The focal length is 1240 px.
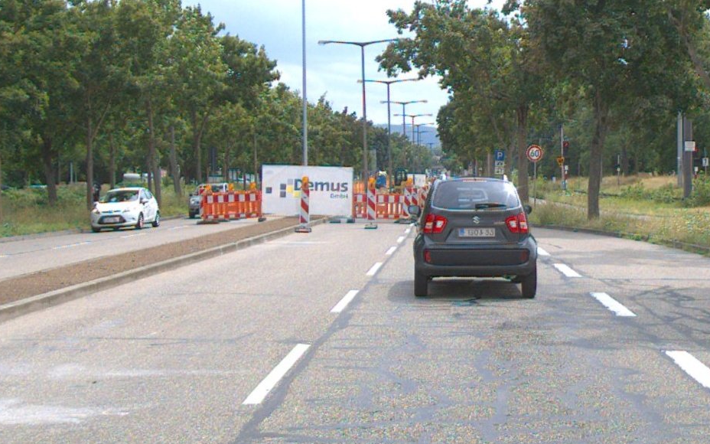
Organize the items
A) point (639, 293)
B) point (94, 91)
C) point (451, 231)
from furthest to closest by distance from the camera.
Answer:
point (94, 91) > point (639, 293) > point (451, 231)

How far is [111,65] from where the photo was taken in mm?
51085

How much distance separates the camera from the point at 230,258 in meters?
25.7

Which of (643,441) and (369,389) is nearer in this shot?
(643,441)

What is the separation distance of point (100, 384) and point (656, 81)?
1246 inches

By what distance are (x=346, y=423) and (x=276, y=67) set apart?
64.1m

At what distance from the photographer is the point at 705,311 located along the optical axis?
48.4 feet

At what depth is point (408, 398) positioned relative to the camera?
883 cm

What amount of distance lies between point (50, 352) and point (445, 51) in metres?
39.9

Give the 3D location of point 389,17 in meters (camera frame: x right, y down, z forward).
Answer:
(1.50, -8.34, 53.06)

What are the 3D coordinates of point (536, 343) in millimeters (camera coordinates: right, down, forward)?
(1742, 1111, 11788)

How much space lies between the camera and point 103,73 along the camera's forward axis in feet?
163

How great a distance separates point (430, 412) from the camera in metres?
8.29

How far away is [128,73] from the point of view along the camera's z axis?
49078 mm

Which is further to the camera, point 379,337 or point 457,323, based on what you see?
point 457,323

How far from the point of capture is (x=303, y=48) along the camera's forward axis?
46947 mm

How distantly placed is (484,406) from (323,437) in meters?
1.38

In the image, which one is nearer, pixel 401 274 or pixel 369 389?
pixel 369 389

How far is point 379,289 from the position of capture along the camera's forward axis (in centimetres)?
1765

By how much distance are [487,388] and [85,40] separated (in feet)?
112

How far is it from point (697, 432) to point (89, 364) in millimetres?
5296

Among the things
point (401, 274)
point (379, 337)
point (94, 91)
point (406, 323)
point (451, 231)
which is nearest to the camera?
point (379, 337)

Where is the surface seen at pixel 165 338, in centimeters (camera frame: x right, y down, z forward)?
(-181, 107, 1228)
